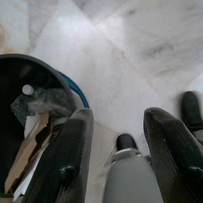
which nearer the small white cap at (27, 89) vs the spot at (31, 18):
small white cap at (27, 89)
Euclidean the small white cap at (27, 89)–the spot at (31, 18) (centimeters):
33.5
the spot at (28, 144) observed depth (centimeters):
39.5
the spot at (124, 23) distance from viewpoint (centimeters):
62.6
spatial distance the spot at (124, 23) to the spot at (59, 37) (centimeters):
24.7
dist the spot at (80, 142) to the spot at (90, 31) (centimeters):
63.6
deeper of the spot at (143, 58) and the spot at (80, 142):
spot at (143, 58)
